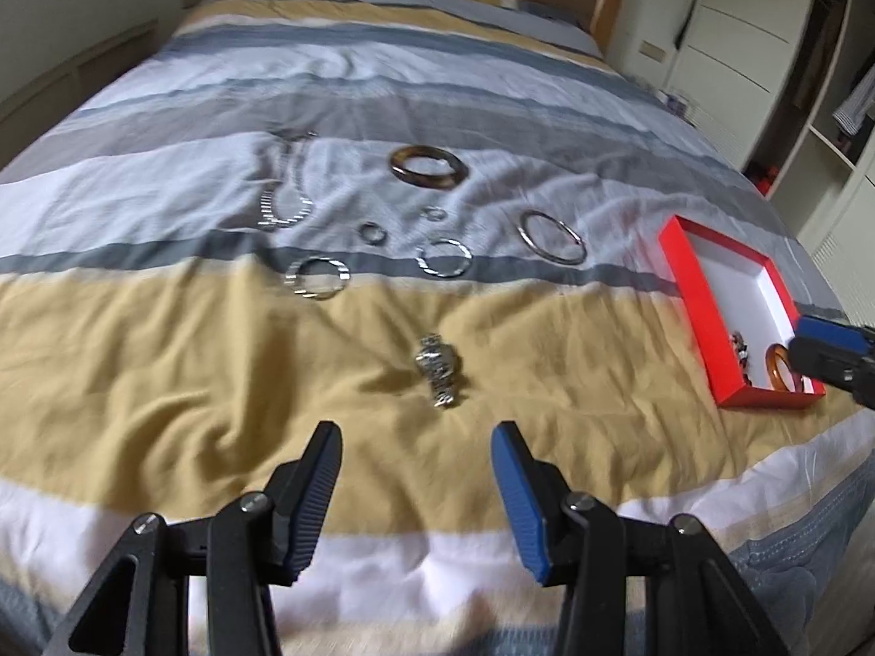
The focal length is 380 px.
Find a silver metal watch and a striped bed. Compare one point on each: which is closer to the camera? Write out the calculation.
Silver metal watch: pixel (439, 368), depth ~ 22.1 cm
Striped bed: pixel (115, 347), depth ~ 19.2 cm
Comparison: 19.2 < 22.1
Closer to the camera: striped bed
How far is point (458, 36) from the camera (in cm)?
92.0
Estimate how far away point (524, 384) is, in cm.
21.9
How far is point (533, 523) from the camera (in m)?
0.074
